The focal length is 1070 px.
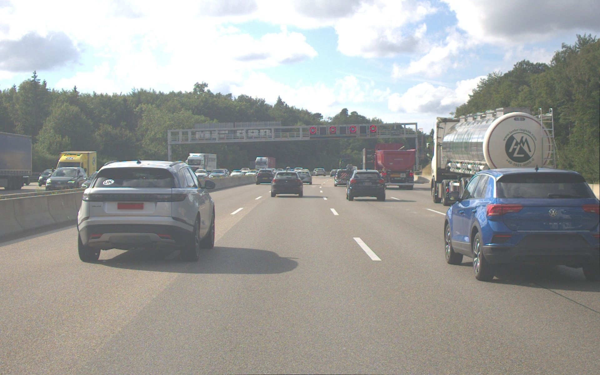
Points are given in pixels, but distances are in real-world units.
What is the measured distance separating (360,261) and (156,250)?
3981 mm

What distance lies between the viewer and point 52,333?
394 inches

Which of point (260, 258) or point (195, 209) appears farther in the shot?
point (260, 258)

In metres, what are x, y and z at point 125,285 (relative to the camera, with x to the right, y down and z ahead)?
(-2.25, 1.32, 14.01)

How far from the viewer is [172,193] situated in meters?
15.3

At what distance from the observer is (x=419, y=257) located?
18.6 metres

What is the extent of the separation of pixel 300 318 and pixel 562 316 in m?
2.72

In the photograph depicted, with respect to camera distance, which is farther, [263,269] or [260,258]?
[260,258]

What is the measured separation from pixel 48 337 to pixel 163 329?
3.60 ft

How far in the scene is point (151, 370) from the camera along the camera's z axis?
320 inches

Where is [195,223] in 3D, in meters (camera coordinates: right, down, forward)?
(-1.53, 0.60, 16.06)

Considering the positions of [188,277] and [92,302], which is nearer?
[92,302]

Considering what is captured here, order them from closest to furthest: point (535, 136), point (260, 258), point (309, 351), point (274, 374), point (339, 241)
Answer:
point (274, 374), point (309, 351), point (260, 258), point (339, 241), point (535, 136)

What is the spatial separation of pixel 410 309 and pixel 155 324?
9.59 ft

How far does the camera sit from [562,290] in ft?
44.0

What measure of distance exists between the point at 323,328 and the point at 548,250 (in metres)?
3.62

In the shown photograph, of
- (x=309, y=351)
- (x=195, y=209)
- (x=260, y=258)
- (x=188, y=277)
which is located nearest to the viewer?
(x=309, y=351)

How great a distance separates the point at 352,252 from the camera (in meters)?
19.6

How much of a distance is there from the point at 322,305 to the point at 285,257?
6.41 m

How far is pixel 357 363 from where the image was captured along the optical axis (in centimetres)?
853

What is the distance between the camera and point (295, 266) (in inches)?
661

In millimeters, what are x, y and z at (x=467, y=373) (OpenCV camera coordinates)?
(1292, 1441, 8181)

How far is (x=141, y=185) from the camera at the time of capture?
50.5 feet
